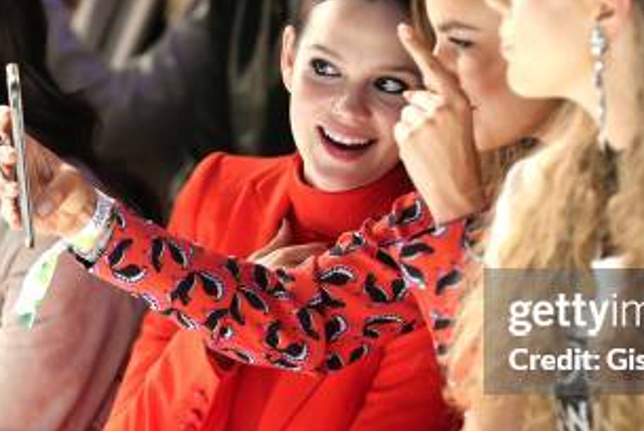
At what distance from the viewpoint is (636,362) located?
4740mm

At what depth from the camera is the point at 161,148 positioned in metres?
9.05

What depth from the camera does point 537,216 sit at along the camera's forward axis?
4.85 meters

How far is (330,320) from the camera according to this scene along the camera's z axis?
17.5 ft

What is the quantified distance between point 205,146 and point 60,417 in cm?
251

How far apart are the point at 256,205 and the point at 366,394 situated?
1.21 ft

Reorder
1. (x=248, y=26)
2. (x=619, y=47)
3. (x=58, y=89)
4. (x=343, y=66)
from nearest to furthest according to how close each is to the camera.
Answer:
(x=619, y=47)
(x=343, y=66)
(x=58, y=89)
(x=248, y=26)

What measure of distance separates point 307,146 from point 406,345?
298 millimetres

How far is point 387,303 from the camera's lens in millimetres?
5324

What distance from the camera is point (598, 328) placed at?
4.76 metres

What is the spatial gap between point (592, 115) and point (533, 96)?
0.32 ft

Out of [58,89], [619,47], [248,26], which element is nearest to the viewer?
[619,47]

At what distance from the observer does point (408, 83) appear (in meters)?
5.55

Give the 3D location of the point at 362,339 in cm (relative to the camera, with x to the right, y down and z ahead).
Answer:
(4, 14, 537)

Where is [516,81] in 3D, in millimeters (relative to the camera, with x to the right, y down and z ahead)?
(193, -133, 4861)

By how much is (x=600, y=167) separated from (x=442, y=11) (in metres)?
0.48

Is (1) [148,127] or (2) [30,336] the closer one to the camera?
(2) [30,336]

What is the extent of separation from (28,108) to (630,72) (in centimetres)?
198

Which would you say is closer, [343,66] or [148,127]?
[343,66]

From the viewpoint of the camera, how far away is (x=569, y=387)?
480cm

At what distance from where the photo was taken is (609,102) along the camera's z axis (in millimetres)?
4735

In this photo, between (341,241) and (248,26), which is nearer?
(341,241)

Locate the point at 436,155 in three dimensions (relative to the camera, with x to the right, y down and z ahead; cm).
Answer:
(12, -6, 508)
